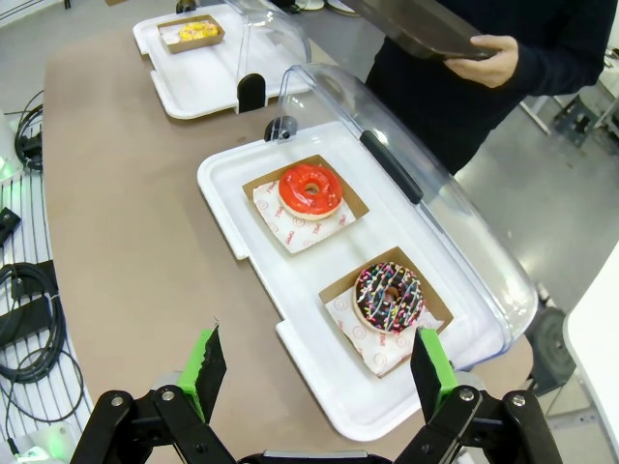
From the spot at (x=338, y=404), how far is the spot at (x=391, y=290) in centimeters? Digits only.

15.6

From the spot at (x=137, y=189), how far is the spot at (x=363, y=30) in centimeters? Digits only.

291.2

From the spot at (x=145, y=370), how far is the spot at (x=158, y=147) in centimeters? Digits only.

36.5

Which one's further back, the spot at (x=158, y=147) or the spot at (x=363, y=30)?

spot at (x=363, y=30)

